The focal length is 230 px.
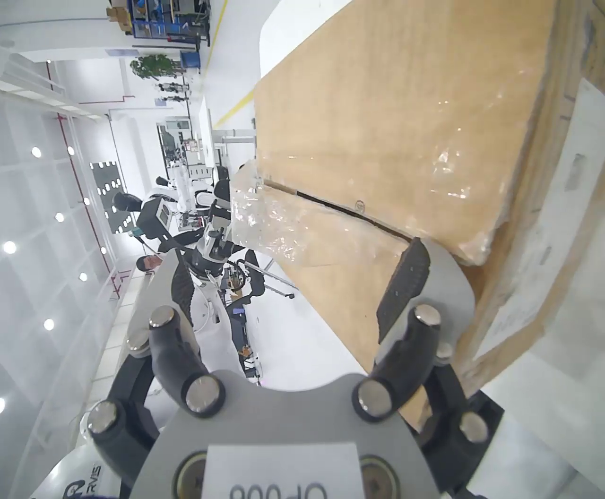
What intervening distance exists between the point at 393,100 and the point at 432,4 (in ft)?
0.124

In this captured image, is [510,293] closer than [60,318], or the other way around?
[510,293]

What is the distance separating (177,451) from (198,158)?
15.177 feet

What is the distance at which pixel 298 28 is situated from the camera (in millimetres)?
440

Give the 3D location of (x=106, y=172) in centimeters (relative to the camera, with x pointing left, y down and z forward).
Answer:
(477.2, -172.6, 552.2)

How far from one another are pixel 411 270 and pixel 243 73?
10.608ft

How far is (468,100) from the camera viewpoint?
7.8 centimetres

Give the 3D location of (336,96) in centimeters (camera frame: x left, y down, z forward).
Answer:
(-2.7, -9.4, 14.4)

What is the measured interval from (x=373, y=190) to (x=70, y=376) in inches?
244.38

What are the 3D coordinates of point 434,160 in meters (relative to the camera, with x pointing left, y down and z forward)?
(-0.059, -0.034, 0.094)

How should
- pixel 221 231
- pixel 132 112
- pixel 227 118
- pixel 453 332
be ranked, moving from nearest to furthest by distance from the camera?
pixel 453 332, pixel 221 231, pixel 227 118, pixel 132 112

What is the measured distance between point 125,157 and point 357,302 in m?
7.038

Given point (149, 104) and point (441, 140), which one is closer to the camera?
point (441, 140)

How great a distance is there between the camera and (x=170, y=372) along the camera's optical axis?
0.063 metres

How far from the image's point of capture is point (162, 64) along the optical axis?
4.613 metres

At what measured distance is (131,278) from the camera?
6300mm

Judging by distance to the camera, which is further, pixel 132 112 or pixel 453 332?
pixel 132 112

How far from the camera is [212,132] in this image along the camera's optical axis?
6.389ft

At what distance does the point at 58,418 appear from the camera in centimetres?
337.8

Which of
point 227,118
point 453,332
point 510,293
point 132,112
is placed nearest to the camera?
point 453,332

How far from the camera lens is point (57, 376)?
3.634 m

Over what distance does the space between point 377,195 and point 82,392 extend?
6421mm

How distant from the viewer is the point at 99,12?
11.278 feet
